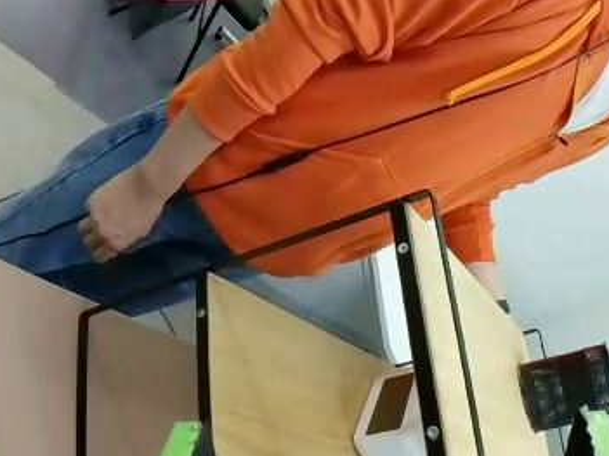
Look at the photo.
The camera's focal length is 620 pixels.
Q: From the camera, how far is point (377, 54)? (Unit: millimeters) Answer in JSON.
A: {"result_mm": 603}
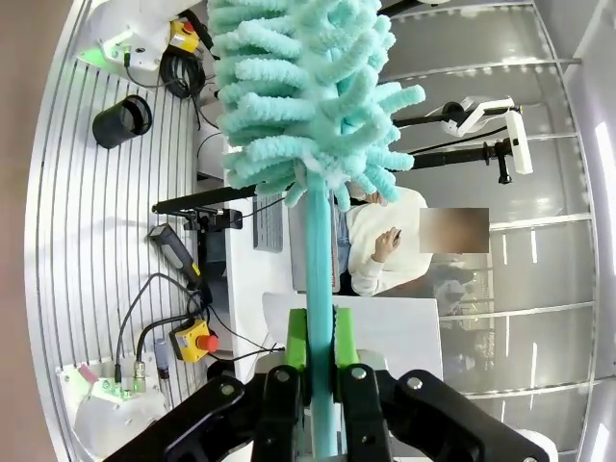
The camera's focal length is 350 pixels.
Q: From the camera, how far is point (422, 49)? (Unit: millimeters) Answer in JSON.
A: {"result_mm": 2739}
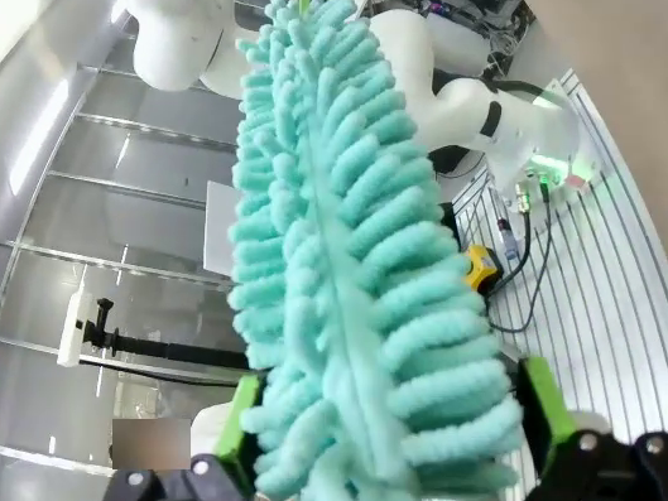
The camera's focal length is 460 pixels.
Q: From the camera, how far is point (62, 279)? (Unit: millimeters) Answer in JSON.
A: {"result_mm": 2326}
